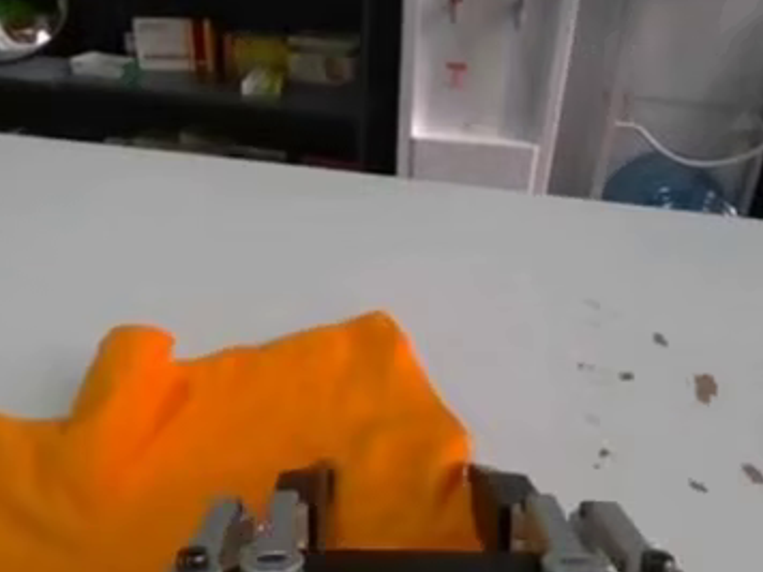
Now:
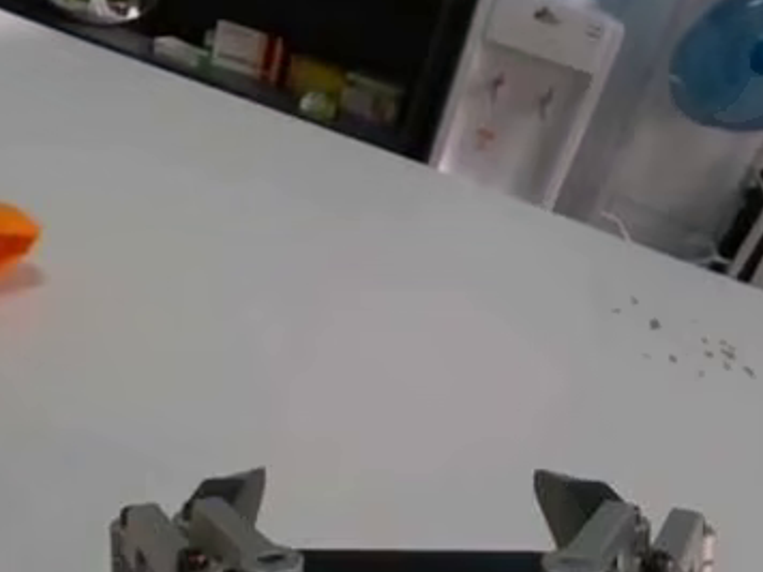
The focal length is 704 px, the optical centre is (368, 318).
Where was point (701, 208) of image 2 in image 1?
[743, 84]
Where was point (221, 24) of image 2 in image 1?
[138, 22]
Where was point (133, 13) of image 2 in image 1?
[43, 38]
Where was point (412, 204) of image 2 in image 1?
[250, 252]
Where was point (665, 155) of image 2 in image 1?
[683, 32]
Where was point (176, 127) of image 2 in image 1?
out of view
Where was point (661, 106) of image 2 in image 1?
out of view
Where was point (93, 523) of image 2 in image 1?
out of view
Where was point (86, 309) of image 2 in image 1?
out of view
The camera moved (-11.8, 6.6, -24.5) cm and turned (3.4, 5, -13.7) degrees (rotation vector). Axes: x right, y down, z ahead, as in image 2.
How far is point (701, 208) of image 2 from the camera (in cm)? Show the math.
Same point in image 1: (743, 84)
Lens distortion: small
Without the rotation = (743, 84) rotated by (-3.4, -5, 13.7) degrees = (700, 220)
Shift in y = 220 - 208 = 12 px
Pixels from centre = 220 - 318 = -98 px
Depth = (focal length * move down - pixels from centre * move ahead) / shift = (704 * 6.6 - (-98) * (-24.5)) / 12 = (4646.4 - 2401) / 12 = 2245.4 / 12 = 187.1 cm
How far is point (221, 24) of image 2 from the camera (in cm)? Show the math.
Same point in image 1: (138, 22)
Lens distortion: small
Without the rotation = (138, 22) rotated by (-3.4, -5, 13.7) degrees = (148, 9)
Shift in x = 148 - 221 = -73 px
Pixels from centre = 148 - 368 = -220 px
Depth = (focal length * move right - pixels from centre * move ahead) / shift = (704 * (-11.8) - (-220) * (-24.5)) / (-73) = (-8307.2 - 5390) / (-73) = -13697.2 / (-73) = 187.6 cm
